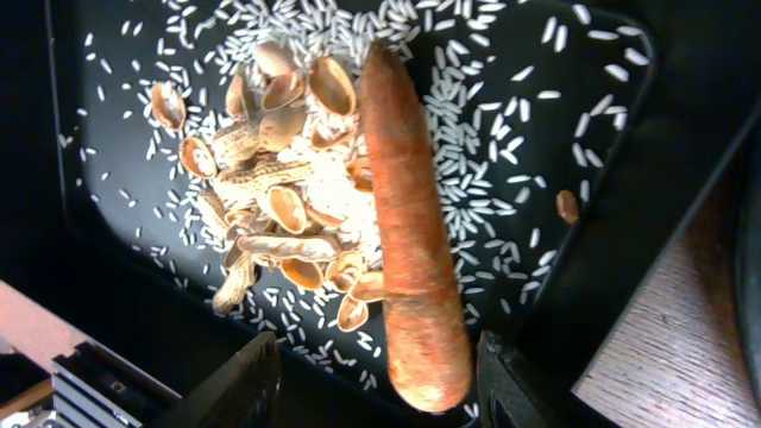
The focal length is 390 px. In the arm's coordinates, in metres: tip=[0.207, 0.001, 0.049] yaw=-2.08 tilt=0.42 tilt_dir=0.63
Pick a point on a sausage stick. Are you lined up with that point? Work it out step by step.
Sausage stick: pixel (429, 348)
Going straight down, the gripper lands at: (417, 293)
Error right in the image: about 0.005 m
Error up in the image: about -0.018 m
Image right, in the arm's axes = (cos(yaw), sin(yaw)) = (cos(-2.08), sin(-2.08)) = (-0.487, -0.873)
Image up, in the arm's axes = (-sin(yaw), cos(yaw)) = (0.873, -0.487)
Move = error right * image right + error up * image up = 0.005 * (-0.487, -0.873) + (-0.018) * (0.873, -0.487) = (-0.018, 0.004) m
Goal = tip + move = (0.207, 0.001) + (-0.018, 0.004) = (0.189, 0.005) m
Length of the move = sqrt((-0.018)^2 + 0.004^2) = 0.018 m
Lined up (within 0.02 m)? 0.018 < 0.02, so yes
